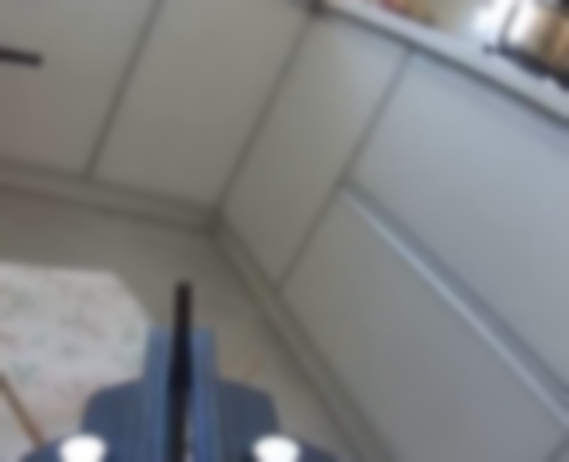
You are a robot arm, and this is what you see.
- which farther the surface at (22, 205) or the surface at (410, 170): The surface at (22, 205)
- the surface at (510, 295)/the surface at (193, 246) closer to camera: The surface at (510, 295)
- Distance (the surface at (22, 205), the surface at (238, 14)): 72 centimeters
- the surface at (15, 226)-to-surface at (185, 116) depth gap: 23 centimeters
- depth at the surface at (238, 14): 128 centimeters
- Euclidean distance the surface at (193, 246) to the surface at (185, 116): 36 centimeters
